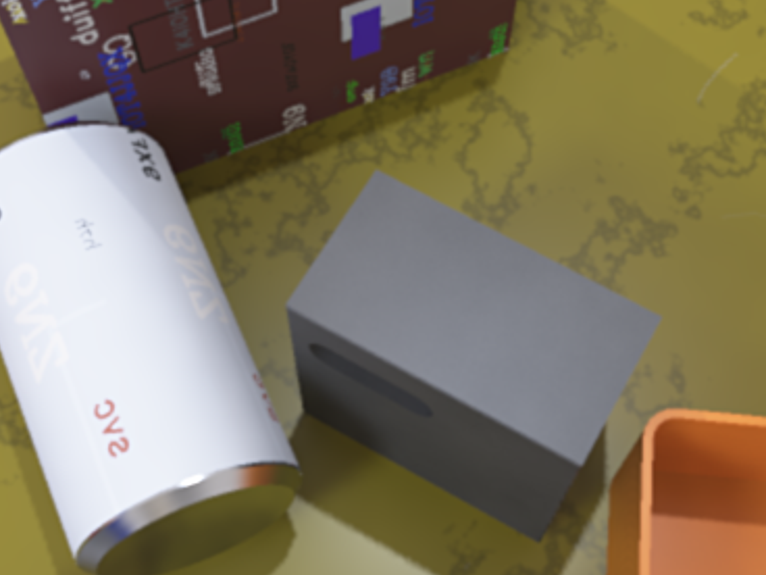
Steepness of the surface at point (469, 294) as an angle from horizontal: 0°
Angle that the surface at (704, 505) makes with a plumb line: 90°
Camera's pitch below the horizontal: 65°
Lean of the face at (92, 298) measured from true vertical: 87°
